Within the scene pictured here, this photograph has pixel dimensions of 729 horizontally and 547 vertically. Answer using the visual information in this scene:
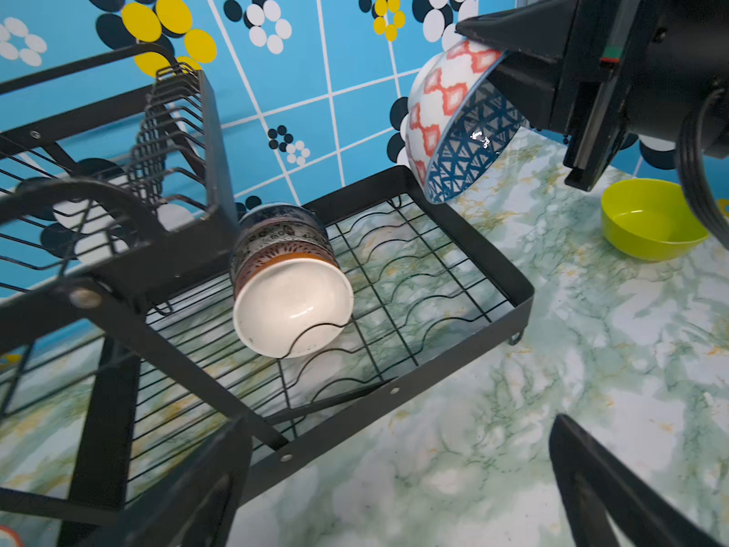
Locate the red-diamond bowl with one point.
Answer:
(457, 123)

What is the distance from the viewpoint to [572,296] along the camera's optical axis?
0.337 meters

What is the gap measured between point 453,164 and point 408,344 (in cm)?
19.4

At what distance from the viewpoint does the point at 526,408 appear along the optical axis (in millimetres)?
281

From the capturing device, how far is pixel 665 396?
25.6 centimetres

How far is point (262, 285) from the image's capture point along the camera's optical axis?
344 millimetres

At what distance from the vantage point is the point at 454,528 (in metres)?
0.243

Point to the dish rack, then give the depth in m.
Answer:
(414, 380), 0.270 m

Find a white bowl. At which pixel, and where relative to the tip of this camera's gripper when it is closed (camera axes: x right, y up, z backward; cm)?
[291, 307], offset (-9.2, 1.0, -27.5)

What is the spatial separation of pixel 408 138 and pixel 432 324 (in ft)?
0.714

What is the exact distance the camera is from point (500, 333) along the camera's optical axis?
283mm

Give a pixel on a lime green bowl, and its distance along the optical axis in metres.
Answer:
(647, 223), 0.364 metres

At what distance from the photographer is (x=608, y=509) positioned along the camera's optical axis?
0.066m

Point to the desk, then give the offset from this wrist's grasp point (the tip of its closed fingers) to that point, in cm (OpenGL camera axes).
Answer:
(627,355), offset (25.2, -3.1, -18.7)

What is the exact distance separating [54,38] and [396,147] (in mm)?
450

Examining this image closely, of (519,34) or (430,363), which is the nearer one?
(519,34)

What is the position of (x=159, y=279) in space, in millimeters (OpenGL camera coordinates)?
(-82, -2, -133)

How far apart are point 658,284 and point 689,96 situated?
1.037 ft

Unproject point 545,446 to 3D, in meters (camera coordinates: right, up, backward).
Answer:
(0.158, -0.141, -0.258)

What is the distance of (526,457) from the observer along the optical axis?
10.15 inches

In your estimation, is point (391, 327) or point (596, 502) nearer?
point (596, 502)

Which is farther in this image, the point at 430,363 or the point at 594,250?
the point at 594,250
